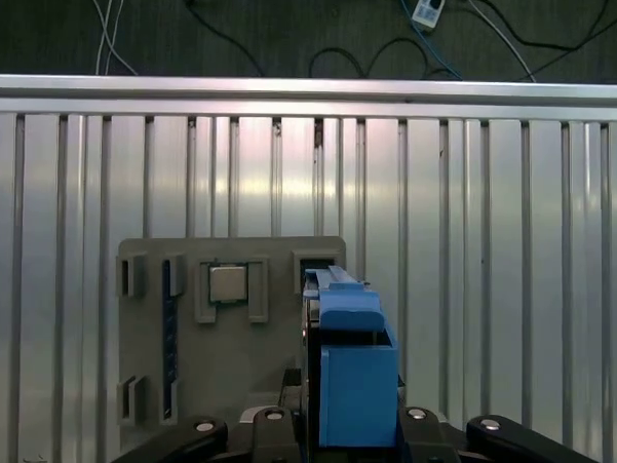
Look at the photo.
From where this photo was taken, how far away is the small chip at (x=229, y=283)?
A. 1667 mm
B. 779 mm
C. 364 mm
C
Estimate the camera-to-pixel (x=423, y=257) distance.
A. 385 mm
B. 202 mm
A
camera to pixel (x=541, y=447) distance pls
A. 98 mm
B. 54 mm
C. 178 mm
A
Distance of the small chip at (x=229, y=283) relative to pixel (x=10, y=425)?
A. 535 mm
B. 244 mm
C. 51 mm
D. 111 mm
B
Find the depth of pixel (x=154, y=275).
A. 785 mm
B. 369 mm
B
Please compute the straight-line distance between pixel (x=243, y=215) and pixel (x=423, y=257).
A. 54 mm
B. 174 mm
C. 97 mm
B
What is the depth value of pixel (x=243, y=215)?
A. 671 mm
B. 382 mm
B
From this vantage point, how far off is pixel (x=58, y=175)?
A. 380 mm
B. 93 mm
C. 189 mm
A
